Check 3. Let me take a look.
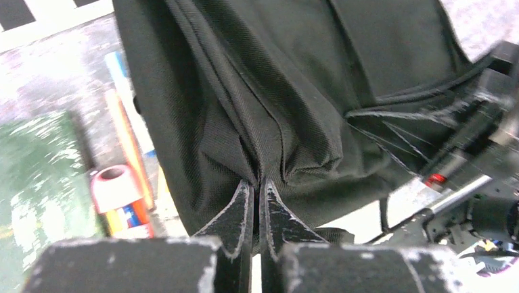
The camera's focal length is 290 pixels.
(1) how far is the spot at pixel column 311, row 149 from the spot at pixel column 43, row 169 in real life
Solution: Between the spot at pixel column 43, row 169 and the spot at pixel column 311, row 149, the distance is 0.264 m.
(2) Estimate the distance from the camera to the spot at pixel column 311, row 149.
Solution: Relative to the camera, the spot at pixel column 311, row 149 sits at a depth of 0.167 m.
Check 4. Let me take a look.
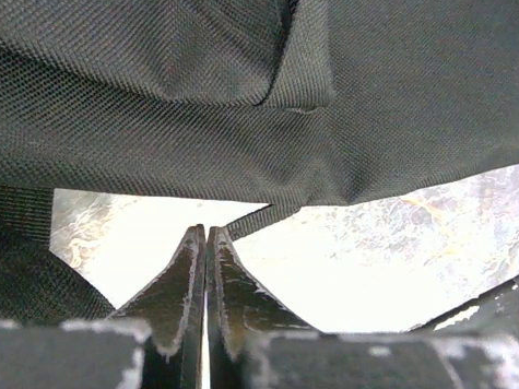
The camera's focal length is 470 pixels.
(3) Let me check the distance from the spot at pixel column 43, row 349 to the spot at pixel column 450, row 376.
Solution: The real-world distance between the spot at pixel column 43, row 349 and the spot at pixel column 450, row 376 is approximately 0.028 m.
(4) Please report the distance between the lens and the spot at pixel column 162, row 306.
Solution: The spot at pixel column 162, row 306 has a depth from the camera of 0.085 m.
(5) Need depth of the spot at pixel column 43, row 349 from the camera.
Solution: Seen from the camera, the spot at pixel column 43, row 349 lies at a depth of 0.031 m.
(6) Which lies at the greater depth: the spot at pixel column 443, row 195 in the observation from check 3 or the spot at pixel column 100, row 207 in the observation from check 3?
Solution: When the spot at pixel column 443, row 195 in the observation from check 3 and the spot at pixel column 100, row 207 in the observation from check 3 are compared by camera distance, the farther is the spot at pixel column 443, row 195 in the observation from check 3.
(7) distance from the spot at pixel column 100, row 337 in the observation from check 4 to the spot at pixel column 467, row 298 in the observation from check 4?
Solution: distance from the spot at pixel column 100, row 337 in the observation from check 4 to the spot at pixel column 467, row 298 in the observation from check 4 is roughly 0.341 m
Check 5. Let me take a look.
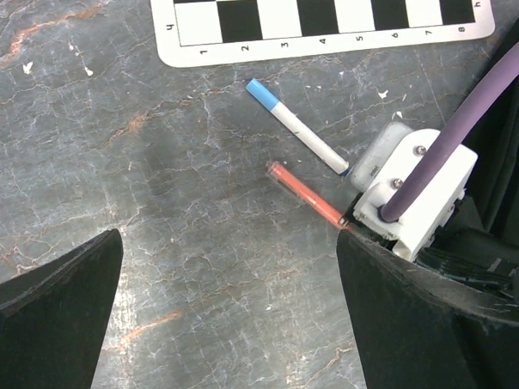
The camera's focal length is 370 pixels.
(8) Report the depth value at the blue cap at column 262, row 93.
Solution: The distance from the camera to the blue cap at column 262, row 93 is 0.326 m.
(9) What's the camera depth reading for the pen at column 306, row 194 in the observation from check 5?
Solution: The camera is separated from the pen at column 306, row 194 in the observation from check 5 by 0.334 m.
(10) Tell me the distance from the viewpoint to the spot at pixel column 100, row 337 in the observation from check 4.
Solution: The photo places the spot at pixel column 100, row 337 in the observation from check 4 at a depth of 0.032 m.
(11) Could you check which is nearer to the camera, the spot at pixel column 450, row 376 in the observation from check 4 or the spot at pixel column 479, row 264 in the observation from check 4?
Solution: Comparing the spot at pixel column 450, row 376 in the observation from check 4 and the spot at pixel column 479, row 264 in the observation from check 4, the smaller distance from the camera belongs to the spot at pixel column 450, row 376 in the observation from check 4.
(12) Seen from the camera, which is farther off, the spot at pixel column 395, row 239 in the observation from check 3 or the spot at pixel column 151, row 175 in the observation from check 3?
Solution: Of the spot at pixel column 395, row 239 in the observation from check 3 and the spot at pixel column 151, row 175 in the observation from check 3, the one with the larger depth is the spot at pixel column 395, row 239 in the observation from check 3.
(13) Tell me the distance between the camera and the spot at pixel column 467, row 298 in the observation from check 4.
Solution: The camera sees the spot at pixel column 467, row 298 in the observation from check 4 at a depth of 0.333 m.
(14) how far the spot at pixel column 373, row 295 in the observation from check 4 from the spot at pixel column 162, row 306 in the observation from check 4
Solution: The vector from the spot at pixel column 373, row 295 in the observation from check 4 to the spot at pixel column 162, row 306 in the observation from check 4 has a length of 0.219 m.
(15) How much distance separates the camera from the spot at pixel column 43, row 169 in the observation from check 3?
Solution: The distance from the camera to the spot at pixel column 43, row 169 in the observation from check 3 comes out to 0.280 m.
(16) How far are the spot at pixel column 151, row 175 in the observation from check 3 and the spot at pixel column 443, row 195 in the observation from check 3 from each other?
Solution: Measured in 3D, the distance from the spot at pixel column 151, row 175 in the observation from check 3 to the spot at pixel column 443, row 195 in the observation from check 3 is 0.421 m.
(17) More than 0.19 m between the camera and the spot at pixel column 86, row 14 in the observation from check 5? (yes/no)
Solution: yes
